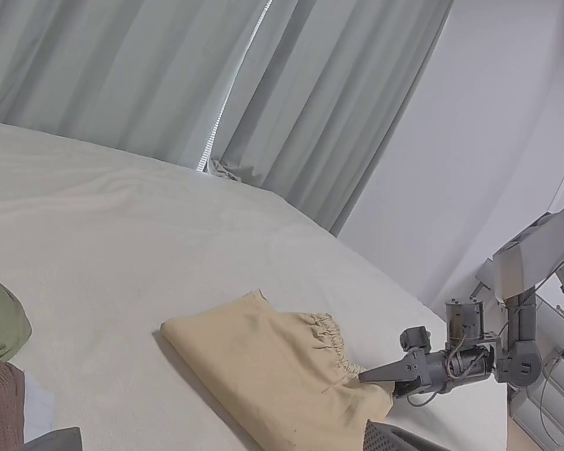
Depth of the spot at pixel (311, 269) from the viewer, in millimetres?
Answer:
801 mm
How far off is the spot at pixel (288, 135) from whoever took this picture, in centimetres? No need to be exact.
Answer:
178 cm
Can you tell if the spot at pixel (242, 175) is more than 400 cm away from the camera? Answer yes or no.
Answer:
No
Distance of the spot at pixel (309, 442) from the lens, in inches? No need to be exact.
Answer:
9 in
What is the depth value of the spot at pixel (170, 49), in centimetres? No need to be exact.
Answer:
106 cm
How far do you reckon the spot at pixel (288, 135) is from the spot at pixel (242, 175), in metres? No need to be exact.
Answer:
0.39 m
